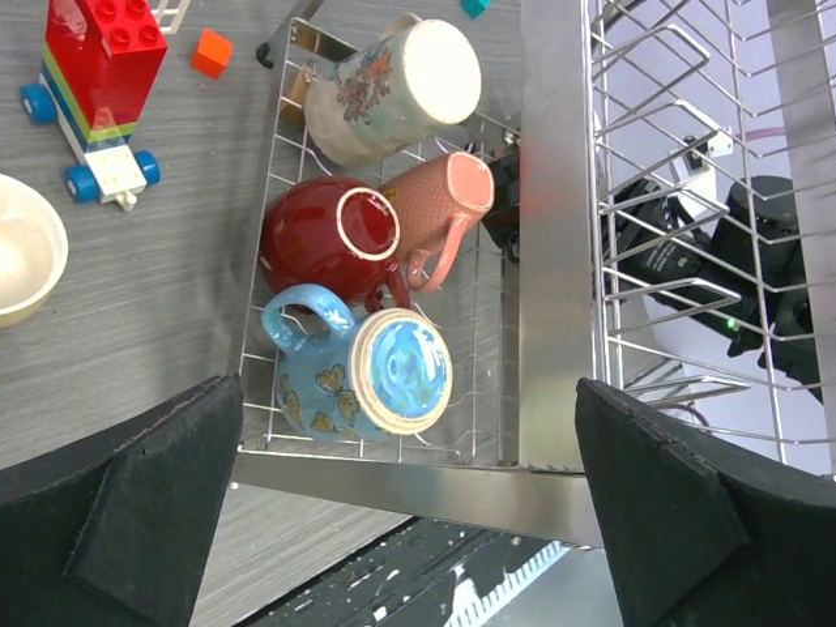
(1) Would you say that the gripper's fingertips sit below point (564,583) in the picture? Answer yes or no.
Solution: No
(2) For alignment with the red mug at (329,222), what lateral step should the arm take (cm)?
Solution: Left: 5.9 centimeters
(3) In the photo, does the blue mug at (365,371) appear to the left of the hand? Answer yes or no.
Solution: Yes
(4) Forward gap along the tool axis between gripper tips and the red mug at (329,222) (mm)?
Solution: 228 millimeters
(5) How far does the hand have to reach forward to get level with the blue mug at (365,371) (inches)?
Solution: 4.7 inches
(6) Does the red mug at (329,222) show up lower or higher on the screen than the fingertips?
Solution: Higher
